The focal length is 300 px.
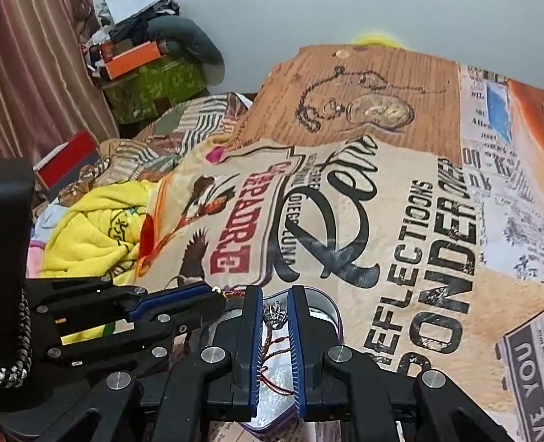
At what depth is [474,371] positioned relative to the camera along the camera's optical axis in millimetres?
160

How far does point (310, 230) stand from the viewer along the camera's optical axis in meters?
0.263

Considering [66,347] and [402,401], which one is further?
[66,347]

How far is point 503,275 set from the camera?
0.190 m

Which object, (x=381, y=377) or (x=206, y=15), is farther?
(x=206, y=15)

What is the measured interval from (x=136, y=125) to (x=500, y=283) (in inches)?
71.24

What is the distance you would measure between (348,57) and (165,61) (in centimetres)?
114.7

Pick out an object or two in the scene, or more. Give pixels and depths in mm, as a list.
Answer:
- small silver charm (275, 314): 201 mm

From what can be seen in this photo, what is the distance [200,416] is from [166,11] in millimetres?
1762

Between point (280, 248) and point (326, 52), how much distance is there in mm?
570

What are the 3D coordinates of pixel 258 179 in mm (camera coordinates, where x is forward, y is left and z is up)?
(359, 16, 49)

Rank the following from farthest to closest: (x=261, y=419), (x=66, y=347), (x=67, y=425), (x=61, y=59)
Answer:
(x=61, y=59)
(x=261, y=419)
(x=66, y=347)
(x=67, y=425)

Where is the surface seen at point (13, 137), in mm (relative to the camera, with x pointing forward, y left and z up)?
(1167, 1415, 462)

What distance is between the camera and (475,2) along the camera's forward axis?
0.775m

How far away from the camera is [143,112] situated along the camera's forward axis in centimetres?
146.5

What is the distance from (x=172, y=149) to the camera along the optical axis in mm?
917

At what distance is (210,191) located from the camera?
388mm

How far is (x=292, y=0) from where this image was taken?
3.783 ft
